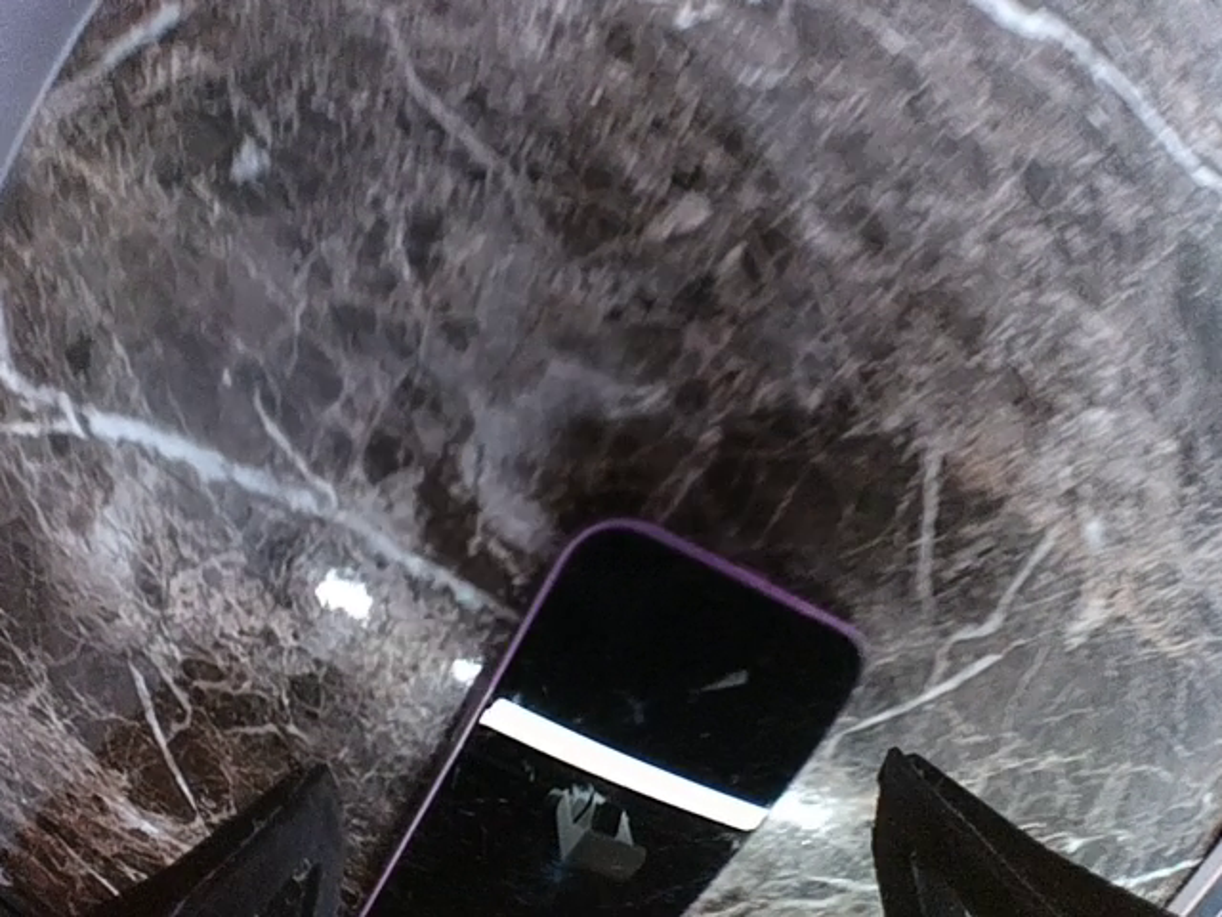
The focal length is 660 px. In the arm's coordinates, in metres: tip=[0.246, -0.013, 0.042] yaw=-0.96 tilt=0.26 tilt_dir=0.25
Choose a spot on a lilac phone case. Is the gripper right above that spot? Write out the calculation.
Lilac phone case: at (638, 526)
Going straight down, the gripper lands at: (595, 712)
Gap right in the image ~ 0.008 m
Gap up in the image ~ 0.037 m
Image right, in the arm's axes = (cos(yaw), sin(yaw)) = (cos(-0.96), sin(-0.96)) = (0.574, -0.819)
Image up, in the arm's axes = (-sin(yaw), cos(yaw)) = (0.819, 0.574)
Move = gap right * image right + gap up * image up = 0.008 * (0.574, -0.819) + 0.037 * (0.819, 0.574) = (0.035, 0.015) m
Goal = tip + move = (0.246, -0.013) + (0.035, 0.015) = (0.281, 0.002) m
Distance to move = sqrt(0.035**2 + 0.015**2) = 0.038 m
Lined up (within 0.02 m)? 0.038 >= 0.02, so no
